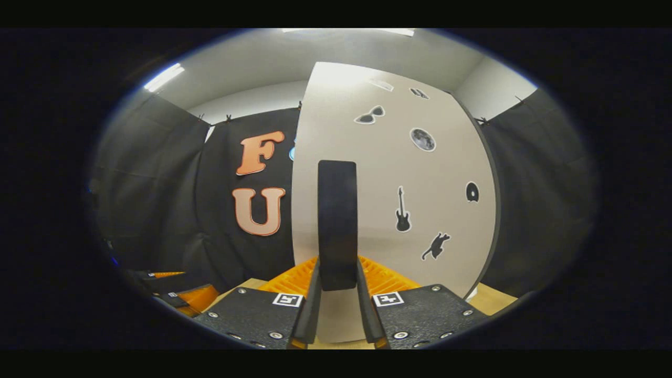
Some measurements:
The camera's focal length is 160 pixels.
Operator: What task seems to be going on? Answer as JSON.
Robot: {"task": "gripping a dark upright handle on a panel"}
Operator: how far apart the vertical handle seen at (337, 209) and point (311, 239)
A rough figure will do.
Robot: Measured point to point, the vertical handle seen at (337, 209) and point (311, 239) are 7 cm apart.
Operator: Point (311, 239) and point (348, 201): which one is nearer to the camera?
Robot: Weighing point (311, 239) against point (348, 201) for camera distance, the nearer is point (348, 201).
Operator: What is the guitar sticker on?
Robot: The pale grey panel
Operator: Can you estimate how far point (328, 216) is from point (325, 244)? A rough figure will do.
Robot: Going straight from point (325, 244) to point (328, 216) covers 3 cm.
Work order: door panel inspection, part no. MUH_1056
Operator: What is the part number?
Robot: MUH_1056
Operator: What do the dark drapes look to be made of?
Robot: Black fabric
